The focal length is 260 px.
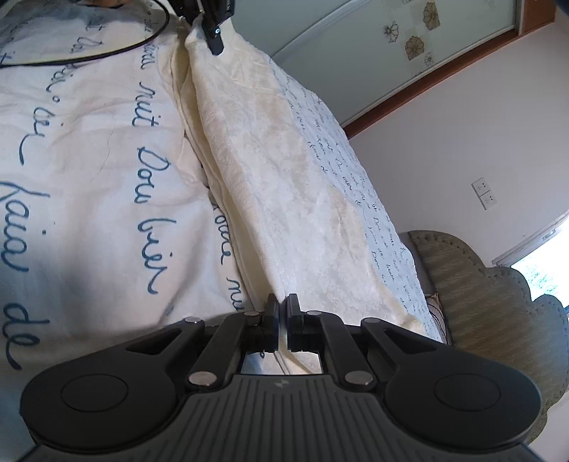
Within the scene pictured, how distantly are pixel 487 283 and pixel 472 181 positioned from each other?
1.938ft

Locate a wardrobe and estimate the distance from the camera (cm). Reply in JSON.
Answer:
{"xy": [355, 46], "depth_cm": 98.3}

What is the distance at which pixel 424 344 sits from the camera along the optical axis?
69 mm

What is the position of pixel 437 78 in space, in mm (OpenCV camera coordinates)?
(1000, -1057, 1272)

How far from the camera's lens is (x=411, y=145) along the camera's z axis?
143.1 centimetres

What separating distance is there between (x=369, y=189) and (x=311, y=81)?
2.576 ft

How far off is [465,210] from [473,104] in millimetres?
711

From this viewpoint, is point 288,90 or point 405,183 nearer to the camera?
point 288,90

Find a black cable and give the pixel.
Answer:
(106, 54)

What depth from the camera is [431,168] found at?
1367 mm

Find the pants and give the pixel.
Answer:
(280, 170)

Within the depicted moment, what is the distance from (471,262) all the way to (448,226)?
244 millimetres

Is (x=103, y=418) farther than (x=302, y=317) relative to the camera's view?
No

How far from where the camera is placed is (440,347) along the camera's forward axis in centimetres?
6.5

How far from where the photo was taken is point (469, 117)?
1.217 m

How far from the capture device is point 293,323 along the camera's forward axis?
99mm

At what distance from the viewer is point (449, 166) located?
1.307 meters

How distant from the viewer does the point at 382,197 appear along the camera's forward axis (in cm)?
153.2

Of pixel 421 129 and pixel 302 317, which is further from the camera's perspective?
pixel 421 129

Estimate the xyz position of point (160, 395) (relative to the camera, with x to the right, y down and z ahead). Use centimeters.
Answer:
(-2.8, 3.5, 4.8)
